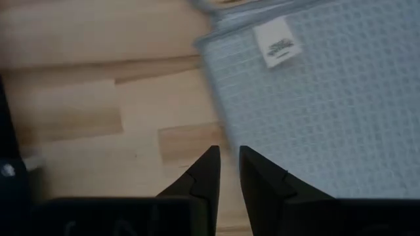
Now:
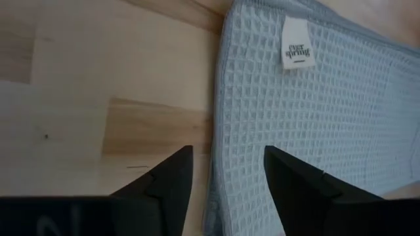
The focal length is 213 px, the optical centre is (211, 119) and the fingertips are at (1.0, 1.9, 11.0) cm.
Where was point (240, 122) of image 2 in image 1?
[246, 122]
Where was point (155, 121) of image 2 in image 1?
[186, 135]
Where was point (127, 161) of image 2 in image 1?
[178, 163]
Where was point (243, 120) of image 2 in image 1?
[249, 120]
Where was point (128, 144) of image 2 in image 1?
[175, 153]
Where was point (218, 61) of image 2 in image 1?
[211, 86]
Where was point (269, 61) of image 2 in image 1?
[254, 67]
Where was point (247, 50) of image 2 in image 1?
[229, 68]
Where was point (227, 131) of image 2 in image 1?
[237, 131]
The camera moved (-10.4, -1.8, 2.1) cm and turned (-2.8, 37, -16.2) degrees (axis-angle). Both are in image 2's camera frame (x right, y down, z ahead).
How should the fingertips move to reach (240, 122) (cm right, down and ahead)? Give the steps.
Match in image 1: (246, 122)
Lens distortion: small
With the camera's turn undone = (246, 122) rotated by (2.8, -37, 16.2) degrees = (100, 100)
Shift in x = 100 - 240 = -140 px
Pixels from centre = 100 - 211 = -111 px
Depth = (focal length * move right - pixels from centre * move ahead) / shift = (213 * (-10.4) - (-111) * 2.1) / (-140) = (-2215.2 - (-233.1)) / (-140) = -1982.1 / (-140) = 14.2 cm
Right of the camera = (x - centre x) * depth / focal length = (240 - 211) * 14.2 / 213 = 1.9 cm
Down from the camera = (y - centre y) * depth / focal length = (122 - 119) * 14.2 / 213 = 0.2 cm
From the fingertips = (right, down, depth) - fingertips = (1.9, 0.2, 14.2) - (1.0, 1.9, 11.0) = (0.9, -1.7, 3.2) cm
Would the fingertips close on that exact spot? no
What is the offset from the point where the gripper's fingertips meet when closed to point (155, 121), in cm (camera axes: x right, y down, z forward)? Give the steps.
Match in image 1: (186, 135)
Lens distortion: small
With the camera's turn undone = (186, 135) rotated by (2.8, -37, 16.2) degrees = (6, 93)
Shift in x = 6 - 155 = -149 px
Pixels from centre = 6 - 211 = -205 px
Depth = (focal length * move right - pixels from centre * move ahead) / shift = (213 * (-10.4) - (-205) * 2.1) / (-149) = (-2215.2 - (-430.5)) / (-149) = -1784.7 / (-149) = 12.0 cm
Right of the camera = (x - centre x) * depth / focal length = (155 - 211) * 12.0 / 213 = -3.2 cm
Down from the camera = (y - centre y) * depth / focal length = (121 - 119) * 12.0 / 213 = 0.1 cm
From the fingertips = (right, down, depth) - fingertips = (-3.2, 0.1, 12.0) - (1.0, 1.9, 11.0) = (-4.2, -1.8, 1.0) cm
Would the fingertips close on that exact spot? no
